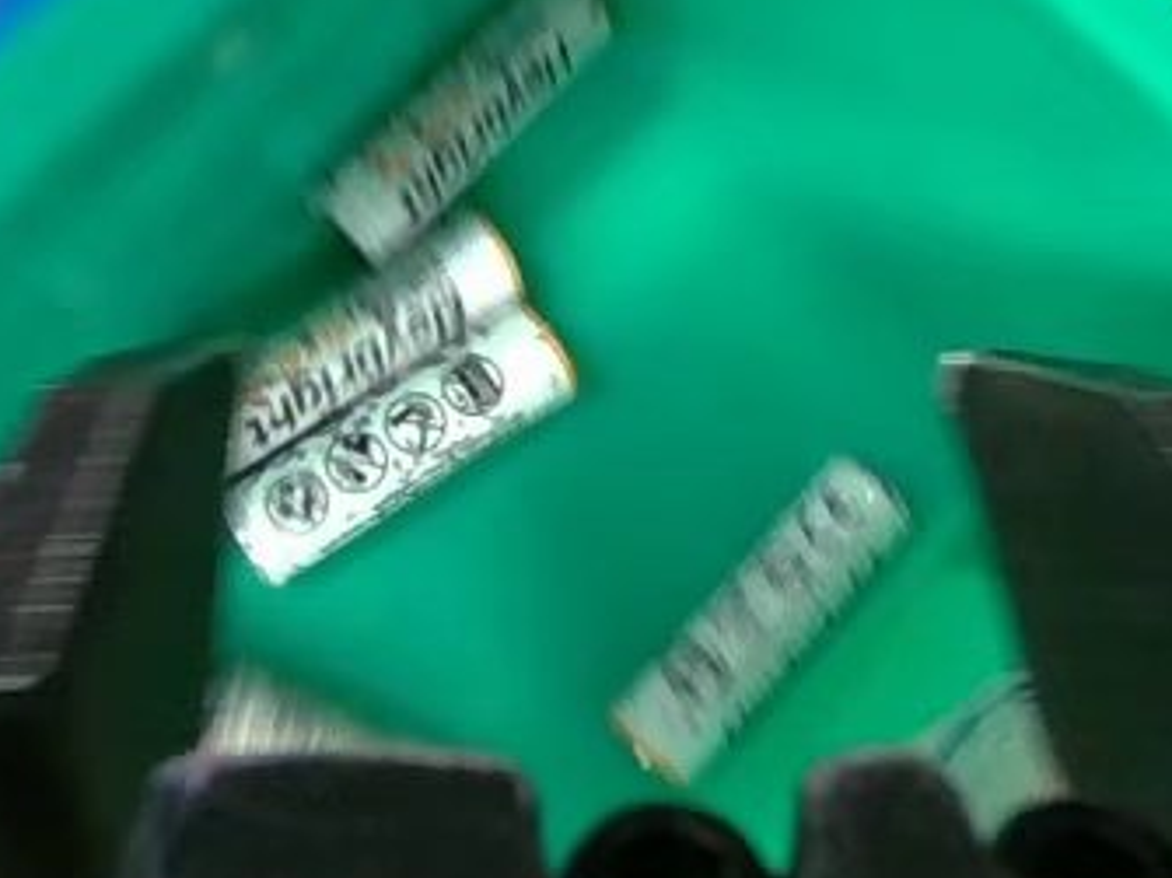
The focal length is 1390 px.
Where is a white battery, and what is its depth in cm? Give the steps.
Location: (837, 536)
Edges: (641, 757), (881, 483)
Size in pixels = √((881 − 641)² + (757 − 483)²) = 364 px
True size ≈ 5.1 cm
Depth = focal length × true size / size in pixels = 1390 × 5.1 / 364 = 19.5 cm
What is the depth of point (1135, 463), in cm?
8.1
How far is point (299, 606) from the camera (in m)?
0.195
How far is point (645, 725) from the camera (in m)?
0.192
